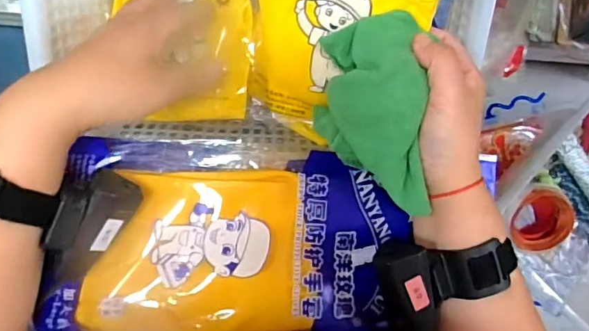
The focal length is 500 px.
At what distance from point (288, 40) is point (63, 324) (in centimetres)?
25.6

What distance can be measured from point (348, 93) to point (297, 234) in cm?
11.3

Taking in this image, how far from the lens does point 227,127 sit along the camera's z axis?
44.8 cm

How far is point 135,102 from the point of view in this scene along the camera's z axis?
0.315 meters

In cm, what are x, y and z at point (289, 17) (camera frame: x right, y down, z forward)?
(-0.3, -10.8, 36.0)

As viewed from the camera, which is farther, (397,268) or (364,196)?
(364,196)

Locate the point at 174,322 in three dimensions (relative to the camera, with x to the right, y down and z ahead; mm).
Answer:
(-85, 111, 359)

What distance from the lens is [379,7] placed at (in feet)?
1.092

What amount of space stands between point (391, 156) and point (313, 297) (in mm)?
121

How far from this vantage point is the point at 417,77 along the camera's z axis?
32.3cm

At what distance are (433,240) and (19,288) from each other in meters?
0.267

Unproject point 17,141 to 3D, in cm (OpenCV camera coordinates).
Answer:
(-15.3, -1.3, 28.3)

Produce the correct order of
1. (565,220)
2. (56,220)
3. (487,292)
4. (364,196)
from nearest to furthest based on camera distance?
(56,220), (487,292), (364,196), (565,220)

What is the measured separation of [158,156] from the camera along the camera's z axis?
15.04 inches

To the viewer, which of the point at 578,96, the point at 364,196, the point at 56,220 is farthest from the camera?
the point at 578,96

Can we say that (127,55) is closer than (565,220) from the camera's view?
Yes

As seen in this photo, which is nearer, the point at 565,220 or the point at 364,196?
the point at 364,196

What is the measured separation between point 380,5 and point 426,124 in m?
0.087

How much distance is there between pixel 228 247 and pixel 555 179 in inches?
23.25

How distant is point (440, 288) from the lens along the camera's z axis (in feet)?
1.131

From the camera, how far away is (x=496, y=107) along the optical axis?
2.787 feet

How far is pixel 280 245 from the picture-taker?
37.2 cm

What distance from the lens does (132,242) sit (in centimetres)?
35.3
